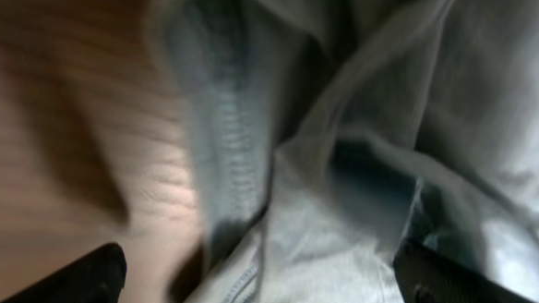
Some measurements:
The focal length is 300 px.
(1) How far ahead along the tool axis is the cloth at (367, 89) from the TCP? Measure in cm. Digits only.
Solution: 1.0
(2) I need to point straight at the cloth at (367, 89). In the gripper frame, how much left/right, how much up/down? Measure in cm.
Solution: right 3.0 and up 5.1
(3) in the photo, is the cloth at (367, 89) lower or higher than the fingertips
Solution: higher
